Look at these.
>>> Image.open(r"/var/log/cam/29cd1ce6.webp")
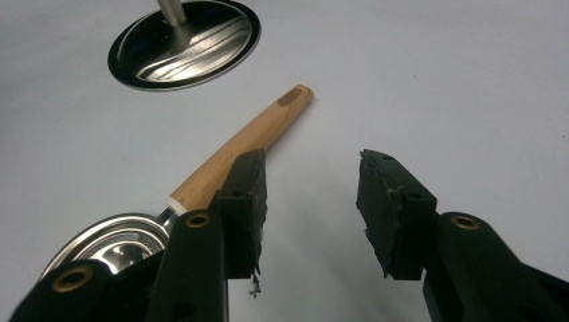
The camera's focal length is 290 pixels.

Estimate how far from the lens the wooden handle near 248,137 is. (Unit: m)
Approx. 0.182 meters
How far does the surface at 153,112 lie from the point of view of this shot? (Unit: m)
Approx. 0.229 meters
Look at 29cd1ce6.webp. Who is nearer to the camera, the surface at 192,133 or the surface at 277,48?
The surface at 192,133
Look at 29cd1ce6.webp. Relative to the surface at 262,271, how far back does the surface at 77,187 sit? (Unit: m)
Approx. 0.043 meters
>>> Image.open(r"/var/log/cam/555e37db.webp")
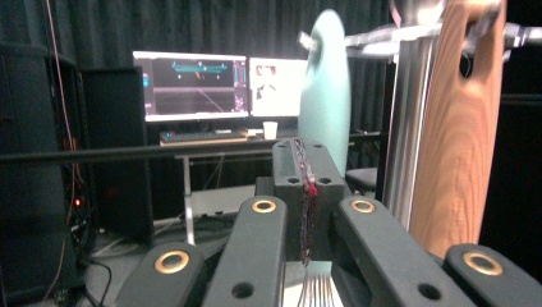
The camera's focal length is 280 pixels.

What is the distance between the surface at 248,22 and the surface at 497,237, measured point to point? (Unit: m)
Approx. 1.907 meters
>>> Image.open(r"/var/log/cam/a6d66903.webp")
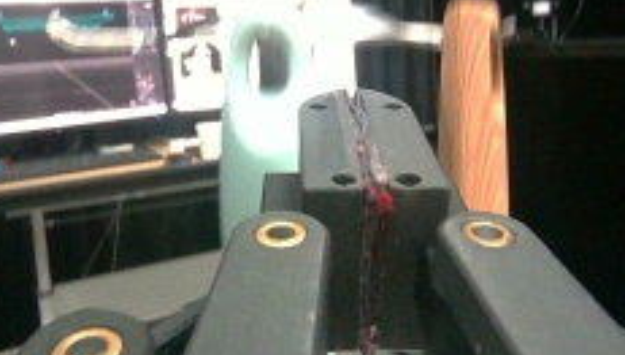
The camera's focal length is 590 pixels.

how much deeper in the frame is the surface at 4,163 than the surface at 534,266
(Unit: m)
Approx. 1.366 meters
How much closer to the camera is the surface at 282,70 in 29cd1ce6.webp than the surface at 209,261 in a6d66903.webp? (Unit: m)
1.575 meters
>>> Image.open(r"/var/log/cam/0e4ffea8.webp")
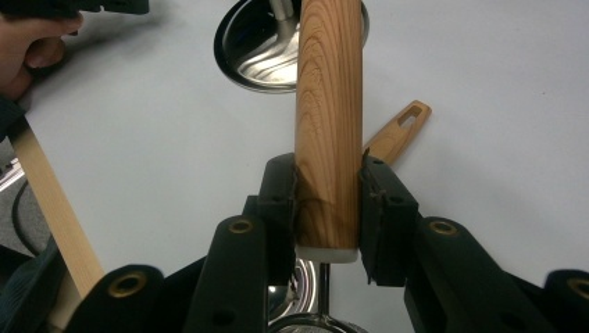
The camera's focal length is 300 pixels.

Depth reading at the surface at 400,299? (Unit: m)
Approx. 0.178 meters
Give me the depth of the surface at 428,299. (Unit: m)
Approx. 0.066 meters
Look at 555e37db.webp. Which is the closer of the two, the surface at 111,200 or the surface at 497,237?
The surface at 497,237
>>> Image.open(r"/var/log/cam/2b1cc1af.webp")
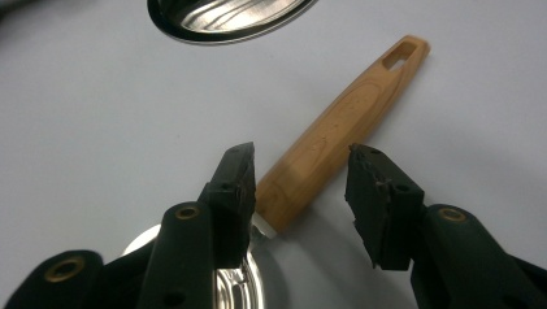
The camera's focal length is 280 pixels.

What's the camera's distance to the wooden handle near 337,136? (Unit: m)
Approx. 0.121 meters
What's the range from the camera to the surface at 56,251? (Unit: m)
Approx. 0.146 meters
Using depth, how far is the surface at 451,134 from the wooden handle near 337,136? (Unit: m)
Approx. 0.055 meters
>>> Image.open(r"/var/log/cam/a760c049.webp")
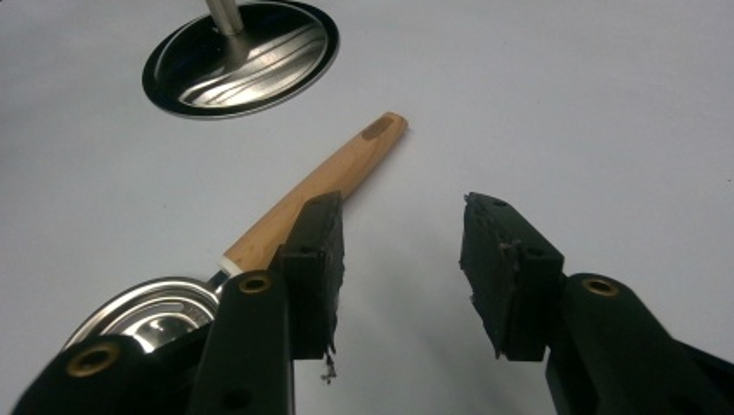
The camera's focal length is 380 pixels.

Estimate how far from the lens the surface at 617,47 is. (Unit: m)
Approx. 0.244 meters
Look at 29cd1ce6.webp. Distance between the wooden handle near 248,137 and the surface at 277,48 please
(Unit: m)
Approx. 0.116 meters
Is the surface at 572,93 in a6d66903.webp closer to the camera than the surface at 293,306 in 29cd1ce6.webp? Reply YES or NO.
NO
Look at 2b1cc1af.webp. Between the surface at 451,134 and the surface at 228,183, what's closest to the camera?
The surface at 228,183
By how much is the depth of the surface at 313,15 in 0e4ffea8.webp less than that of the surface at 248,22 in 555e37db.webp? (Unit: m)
1.873 meters
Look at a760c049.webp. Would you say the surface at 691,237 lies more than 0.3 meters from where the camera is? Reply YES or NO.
NO
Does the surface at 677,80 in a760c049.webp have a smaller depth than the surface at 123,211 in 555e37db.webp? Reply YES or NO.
YES
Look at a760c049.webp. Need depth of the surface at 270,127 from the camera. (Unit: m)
Approx. 0.233 meters
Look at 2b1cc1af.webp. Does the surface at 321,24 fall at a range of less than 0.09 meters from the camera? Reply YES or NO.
NO
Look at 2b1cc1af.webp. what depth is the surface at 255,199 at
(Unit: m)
Approx. 0.116 meters
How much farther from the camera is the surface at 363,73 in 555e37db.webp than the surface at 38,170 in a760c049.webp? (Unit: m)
2.162 meters
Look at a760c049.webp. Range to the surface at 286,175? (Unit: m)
Approx. 0.208 meters
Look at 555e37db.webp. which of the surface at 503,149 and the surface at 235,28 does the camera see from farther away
The surface at 235,28
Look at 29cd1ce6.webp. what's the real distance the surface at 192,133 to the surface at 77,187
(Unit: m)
Approx. 0.083 meters
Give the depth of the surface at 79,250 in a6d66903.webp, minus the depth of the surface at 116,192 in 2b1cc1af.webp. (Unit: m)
1.665 meters
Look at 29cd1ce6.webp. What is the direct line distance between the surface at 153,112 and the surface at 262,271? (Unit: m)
Approx. 0.154 meters
